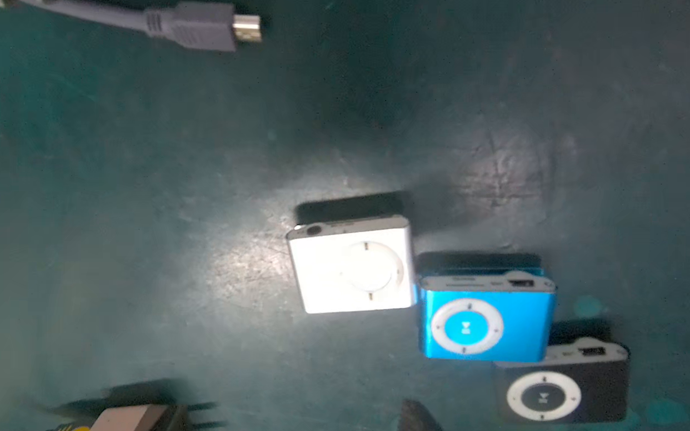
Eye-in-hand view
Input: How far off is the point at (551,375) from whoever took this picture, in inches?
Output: 5.3in
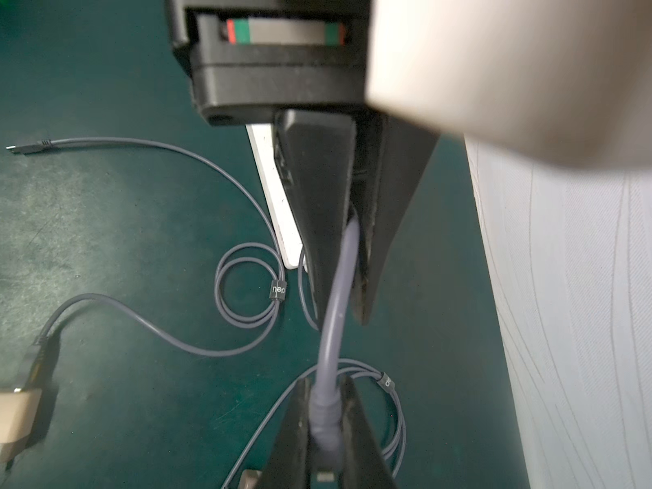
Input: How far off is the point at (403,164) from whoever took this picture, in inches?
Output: 3.7in
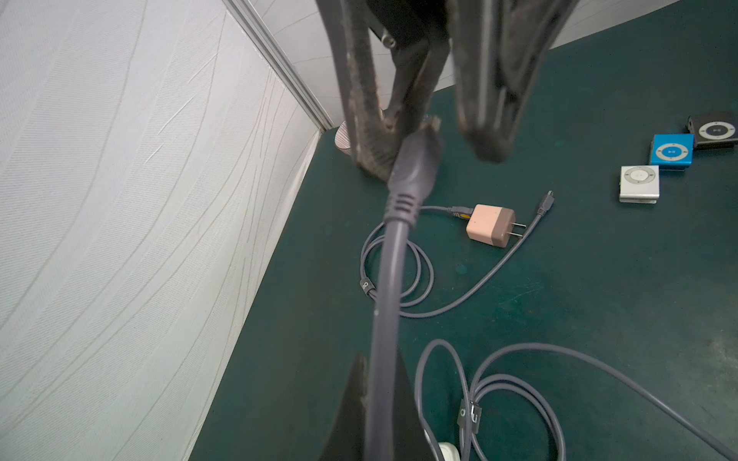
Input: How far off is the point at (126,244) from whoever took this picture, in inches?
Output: 14.5in
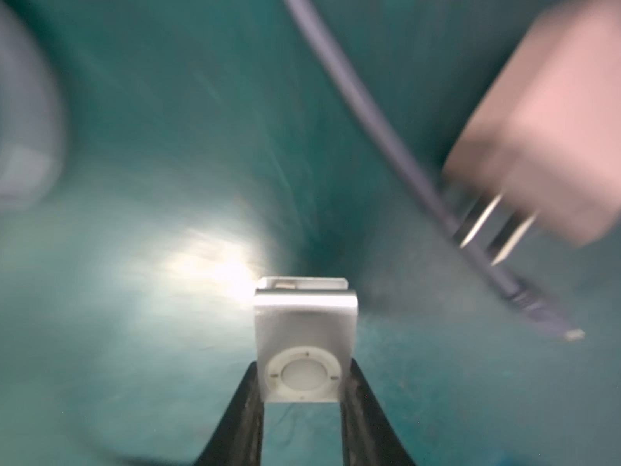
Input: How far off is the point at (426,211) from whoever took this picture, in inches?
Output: 4.1in
